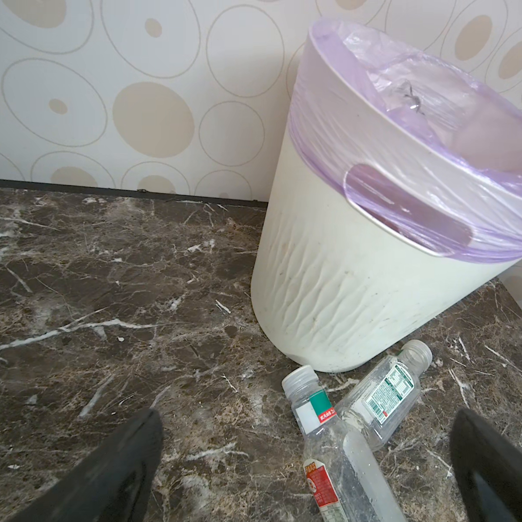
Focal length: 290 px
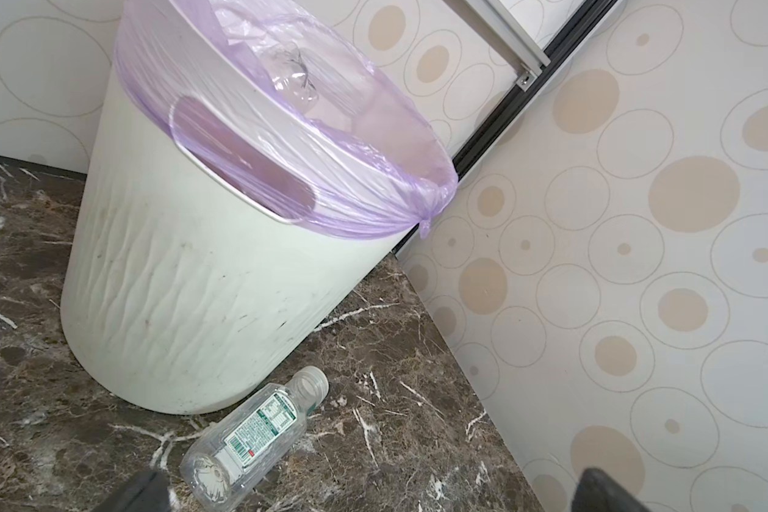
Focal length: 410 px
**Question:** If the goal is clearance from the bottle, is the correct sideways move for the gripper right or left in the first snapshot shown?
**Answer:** left

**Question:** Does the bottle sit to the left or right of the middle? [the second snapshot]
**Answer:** left

